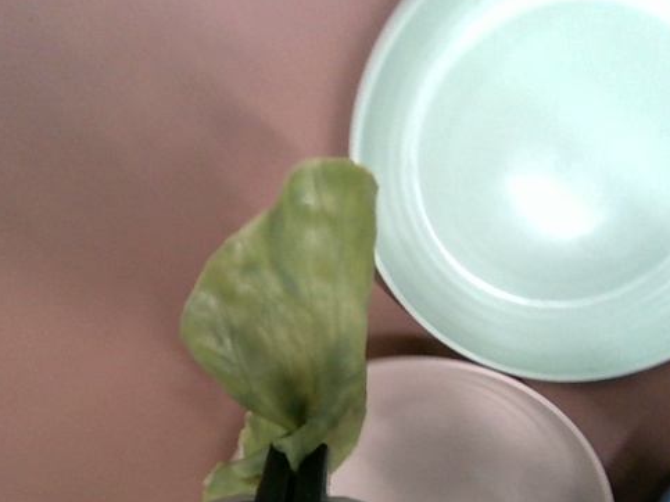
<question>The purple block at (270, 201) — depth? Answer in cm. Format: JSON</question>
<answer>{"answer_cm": null}</answer>
<question>Between the lettuce at (293, 297) and the spot at pixel (196, 466), how far is it? Answer in cm. Format: JSON</question>
<answer>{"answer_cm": 19.3}</answer>
<question>What is the true 3D distance from the bare beige plate at (482, 463) to the spot at pixel (401, 481)? Answer in cm. Format: JSON</question>
<answer>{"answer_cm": 4.3}</answer>
<question>Estimate the real-world distance between the spot at pixel (264, 160) and the spot at pixel (587, 185). Answer in cm. Format: JSON</question>
<answer>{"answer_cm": 15.0}</answer>
<question>What distance is there between the spot at pixel (57, 483) and the spot at pixel (99, 429)? Answer in cm. Format: JSON</question>
<answer>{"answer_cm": 4.5}</answer>
